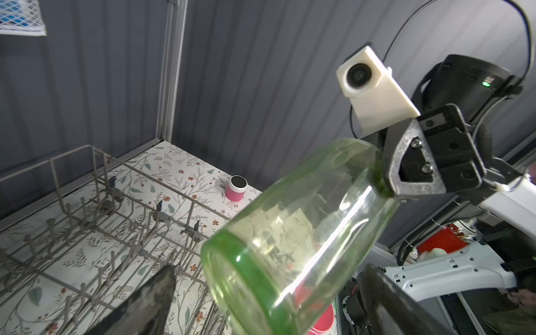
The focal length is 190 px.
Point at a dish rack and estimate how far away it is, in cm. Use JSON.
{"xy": [103, 214], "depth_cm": 40.5}
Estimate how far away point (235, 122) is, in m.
0.659
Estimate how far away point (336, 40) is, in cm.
48.7
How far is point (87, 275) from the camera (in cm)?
34.6
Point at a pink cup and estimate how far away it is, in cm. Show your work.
Position in the image: (237, 184)
Edge pixels: (231, 200), (240, 176)
Size in the image = sqrt((240 - 231)**2 + (200 - 176)**2) = 26 px
True size ~ 8.0 cm
Depth = focal length * true size / size in the image = 190 * 8.0 / 26 = 58.5 cm
